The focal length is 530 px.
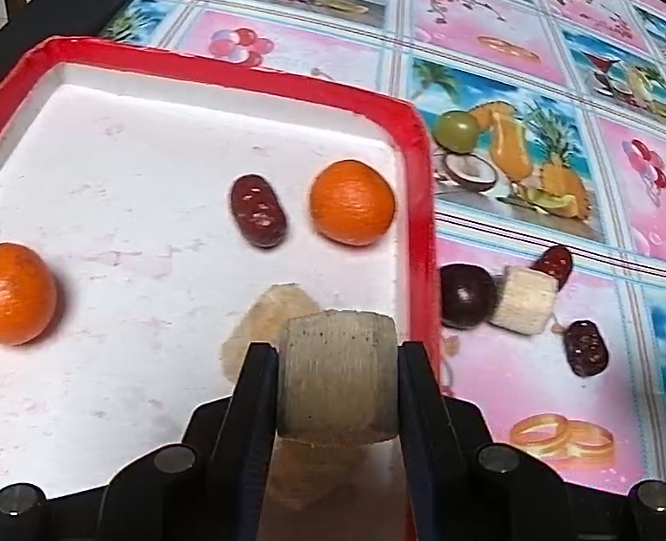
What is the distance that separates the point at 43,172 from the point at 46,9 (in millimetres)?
163

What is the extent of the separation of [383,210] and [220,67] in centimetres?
11.2

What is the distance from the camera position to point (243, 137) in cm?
25.8

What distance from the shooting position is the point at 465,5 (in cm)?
40.7

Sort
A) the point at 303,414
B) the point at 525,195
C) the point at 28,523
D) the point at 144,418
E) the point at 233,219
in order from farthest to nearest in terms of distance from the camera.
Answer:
the point at 525,195 → the point at 233,219 → the point at 144,418 → the point at 303,414 → the point at 28,523

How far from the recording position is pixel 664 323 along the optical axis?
25.3 centimetres

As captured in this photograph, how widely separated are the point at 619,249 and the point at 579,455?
13.4 cm

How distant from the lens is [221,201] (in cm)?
23.2

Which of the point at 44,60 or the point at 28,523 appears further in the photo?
the point at 44,60

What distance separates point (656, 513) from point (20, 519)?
9.6 centimetres

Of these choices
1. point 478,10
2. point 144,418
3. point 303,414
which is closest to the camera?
point 303,414

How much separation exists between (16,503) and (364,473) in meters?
0.13

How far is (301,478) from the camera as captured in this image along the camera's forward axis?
15.3 centimetres

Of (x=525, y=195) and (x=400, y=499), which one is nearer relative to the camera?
(x=400, y=499)

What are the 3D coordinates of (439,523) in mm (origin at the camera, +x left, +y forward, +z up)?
(-16, 73, -38)

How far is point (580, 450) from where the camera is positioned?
202mm

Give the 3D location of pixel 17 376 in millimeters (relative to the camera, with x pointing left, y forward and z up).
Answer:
(115, 168, -41)

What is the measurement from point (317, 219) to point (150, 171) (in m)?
0.08

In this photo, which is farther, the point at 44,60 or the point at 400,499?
the point at 44,60

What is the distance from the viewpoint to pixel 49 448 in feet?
0.52

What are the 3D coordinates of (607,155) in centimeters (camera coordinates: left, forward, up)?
(-18.9, 32.5, 7.5)

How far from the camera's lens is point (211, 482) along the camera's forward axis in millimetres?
80

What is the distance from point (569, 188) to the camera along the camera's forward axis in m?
0.30
